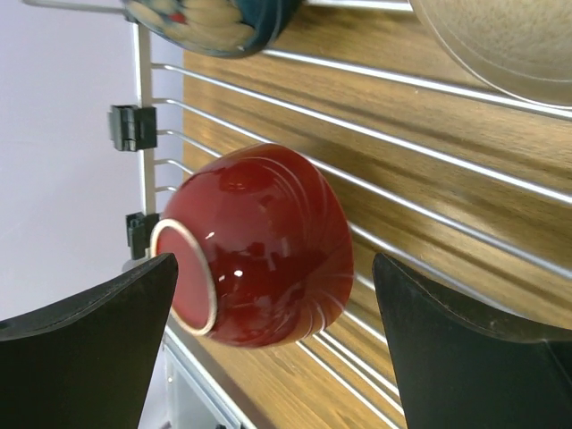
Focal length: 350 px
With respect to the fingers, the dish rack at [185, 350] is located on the left.
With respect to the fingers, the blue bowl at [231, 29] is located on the left.
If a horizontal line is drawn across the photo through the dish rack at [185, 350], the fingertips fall above it.
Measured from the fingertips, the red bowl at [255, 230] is 18 millimeters away.
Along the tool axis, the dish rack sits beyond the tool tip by 89 millimeters.
